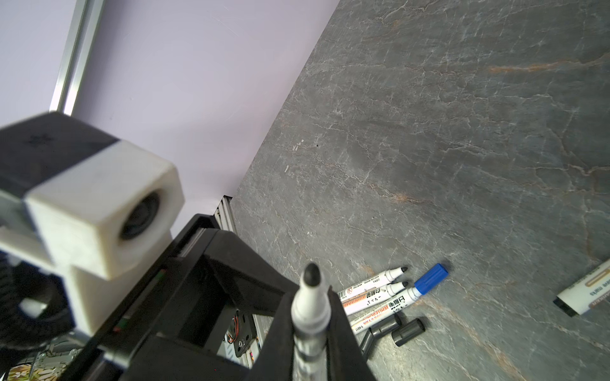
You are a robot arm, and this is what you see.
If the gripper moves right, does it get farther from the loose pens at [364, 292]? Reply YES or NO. NO
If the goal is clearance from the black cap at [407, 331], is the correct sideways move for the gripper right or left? left
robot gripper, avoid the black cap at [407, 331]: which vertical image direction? up
